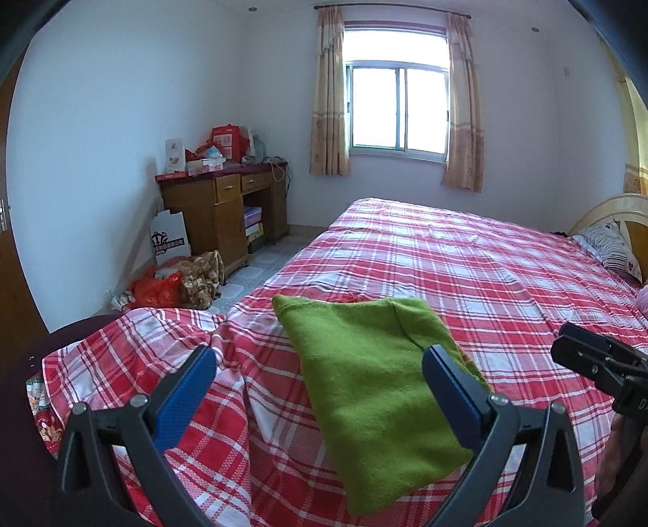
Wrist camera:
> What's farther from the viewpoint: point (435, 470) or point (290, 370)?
Point (290, 370).
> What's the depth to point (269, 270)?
Approx. 1765 millimetres.
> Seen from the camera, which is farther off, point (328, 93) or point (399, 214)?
Point (328, 93).
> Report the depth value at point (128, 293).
Approx. 1233 millimetres.
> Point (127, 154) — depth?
Approx. 1094 millimetres.
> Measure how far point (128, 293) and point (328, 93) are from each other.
Approx. 2198 millimetres.
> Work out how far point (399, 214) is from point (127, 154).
Approx. 1669 millimetres.
